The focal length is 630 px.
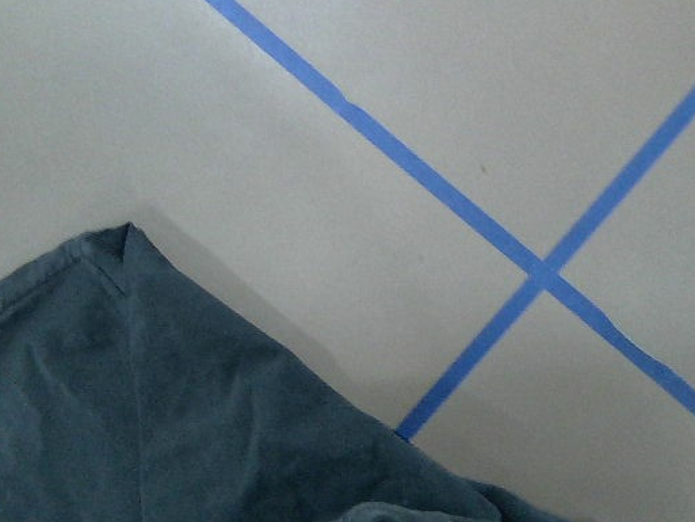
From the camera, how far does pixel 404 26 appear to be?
0.32m

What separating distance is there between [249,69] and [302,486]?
0.697ft

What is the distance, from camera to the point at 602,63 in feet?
1.02

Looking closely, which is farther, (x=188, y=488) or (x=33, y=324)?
(x=33, y=324)

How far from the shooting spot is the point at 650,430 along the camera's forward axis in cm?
31.5

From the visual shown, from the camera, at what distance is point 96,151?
33.3 cm

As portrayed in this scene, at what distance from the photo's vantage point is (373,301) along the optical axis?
0.32 m

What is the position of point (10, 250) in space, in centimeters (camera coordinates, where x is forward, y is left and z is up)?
(33.8, 18.4, 0.6)

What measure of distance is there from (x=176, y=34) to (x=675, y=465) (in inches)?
13.22

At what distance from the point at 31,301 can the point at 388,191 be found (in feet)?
0.65

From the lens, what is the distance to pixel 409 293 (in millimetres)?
323

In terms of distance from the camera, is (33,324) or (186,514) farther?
(33,324)

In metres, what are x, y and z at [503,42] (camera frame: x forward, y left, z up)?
(0.314, -0.077, 0.109)

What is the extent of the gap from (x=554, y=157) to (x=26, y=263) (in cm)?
28.4

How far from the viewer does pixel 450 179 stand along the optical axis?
0.32 m

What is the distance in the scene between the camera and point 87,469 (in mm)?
322

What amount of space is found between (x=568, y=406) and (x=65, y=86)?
1.022 feet

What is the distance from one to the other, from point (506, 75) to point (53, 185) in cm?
24.4

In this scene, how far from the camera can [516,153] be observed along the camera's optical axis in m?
0.32

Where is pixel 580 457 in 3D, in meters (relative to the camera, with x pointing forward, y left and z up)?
(0.318, -0.117, -0.099)
